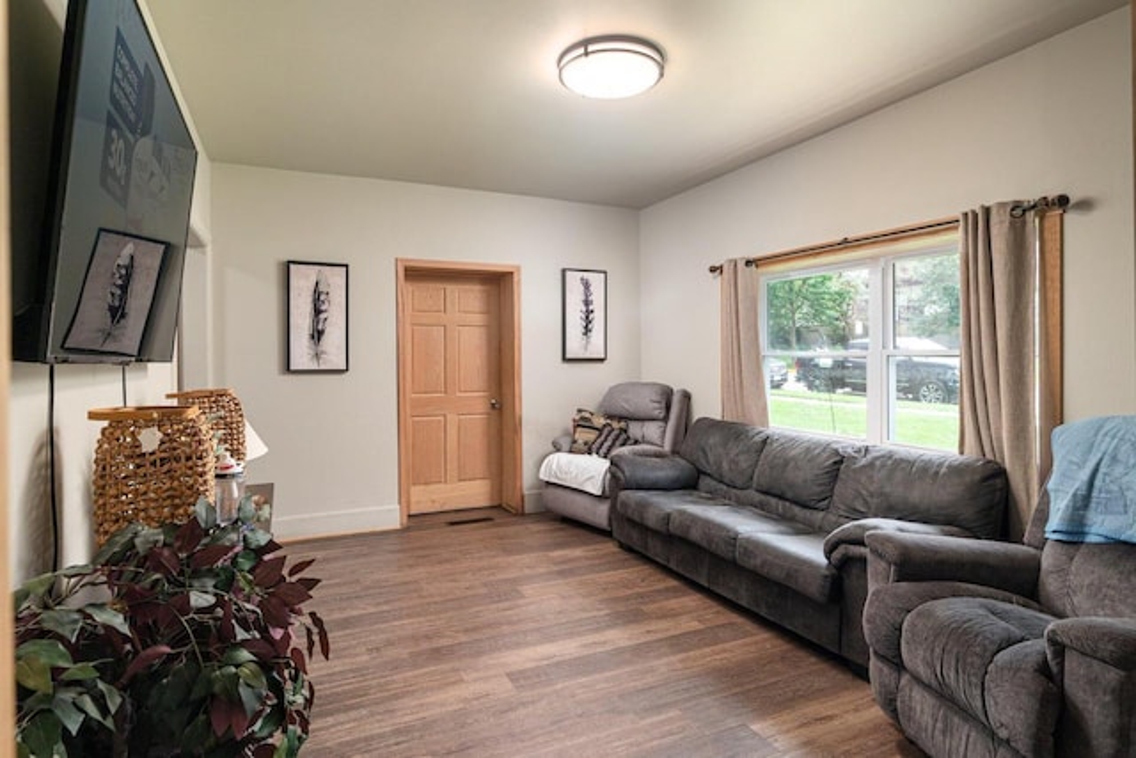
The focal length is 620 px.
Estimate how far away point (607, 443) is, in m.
5.051
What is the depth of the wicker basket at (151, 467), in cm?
134.5
